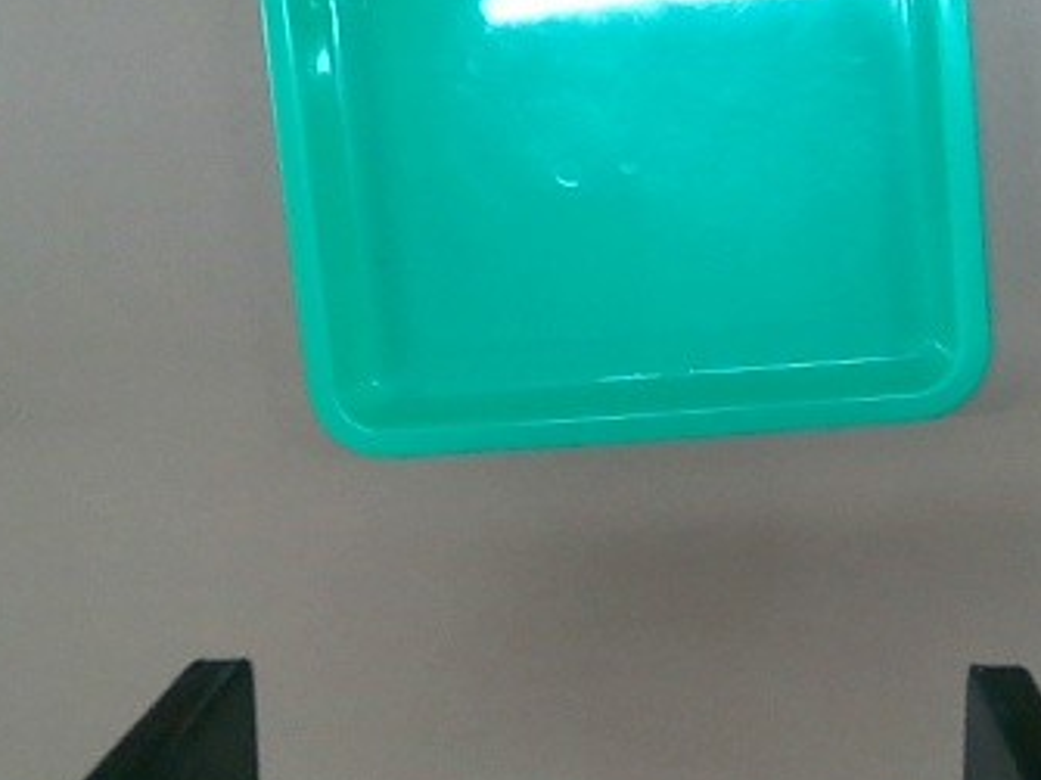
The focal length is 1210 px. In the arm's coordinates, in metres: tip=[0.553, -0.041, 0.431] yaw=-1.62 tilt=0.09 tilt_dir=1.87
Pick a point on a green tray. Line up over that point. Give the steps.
Green tray: at (629, 144)
Going straight down, the gripper lands at: (743, 257)
Gap right in the picture: about -0.055 m
Gap up in the picture: about 0.057 m
Picture right, in the arm's axes = (cos(yaw), sin(yaw)) = (cos(-1.62), sin(-1.62)) = (-0.049, -0.999)
Picture up, in the arm's axes = (-sin(yaw), cos(yaw)) = (0.999, -0.049)
Move = gap right * picture right + gap up * picture up = -0.055 * (-0.049, -0.999) + 0.057 * (0.999, -0.049) = (0.060, 0.052) m
Goal = tip + move = (0.553, -0.041) + (0.060, 0.052) = (0.613, 0.011) m
Distance to move = sqrt(0.060^2 + 0.052^2) = 0.079 m
Lined up already (within 0.02 m)? 0.079 >= 0.02, so no
